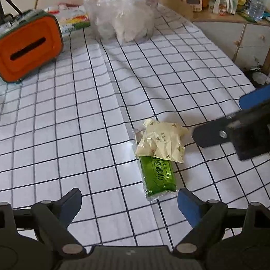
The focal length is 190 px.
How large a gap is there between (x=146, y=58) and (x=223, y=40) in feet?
1.507

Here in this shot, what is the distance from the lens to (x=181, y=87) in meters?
0.411

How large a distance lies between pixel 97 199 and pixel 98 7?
0.465 metres

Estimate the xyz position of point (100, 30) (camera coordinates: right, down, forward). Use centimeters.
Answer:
(-9.4, -29.3, 48.5)

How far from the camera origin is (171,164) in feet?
1.018

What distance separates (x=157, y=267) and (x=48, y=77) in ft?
1.612

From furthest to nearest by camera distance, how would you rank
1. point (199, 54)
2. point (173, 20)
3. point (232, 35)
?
point (232, 35) > point (173, 20) > point (199, 54)

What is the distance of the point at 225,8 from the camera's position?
60.3 centimetres

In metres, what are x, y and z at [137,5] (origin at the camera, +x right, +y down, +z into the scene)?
(0.009, -0.339, 0.428)

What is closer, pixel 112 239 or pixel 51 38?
pixel 112 239

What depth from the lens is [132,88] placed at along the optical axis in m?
0.406

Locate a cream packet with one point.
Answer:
[162, 140]

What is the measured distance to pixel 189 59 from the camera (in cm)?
47.2

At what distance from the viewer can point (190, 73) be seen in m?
0.438

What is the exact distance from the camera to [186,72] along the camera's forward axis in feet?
1.445

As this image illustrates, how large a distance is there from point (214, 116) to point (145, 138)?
174mm

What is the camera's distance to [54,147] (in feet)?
1.085

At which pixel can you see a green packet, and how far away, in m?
(160,177), 0.278 m

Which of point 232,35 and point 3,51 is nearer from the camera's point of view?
point 3,51
